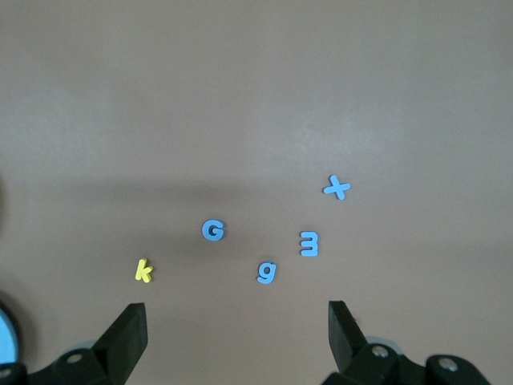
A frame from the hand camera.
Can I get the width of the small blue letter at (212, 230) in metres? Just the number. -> 0.030
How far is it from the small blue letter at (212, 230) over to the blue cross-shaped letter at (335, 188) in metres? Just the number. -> 0.189
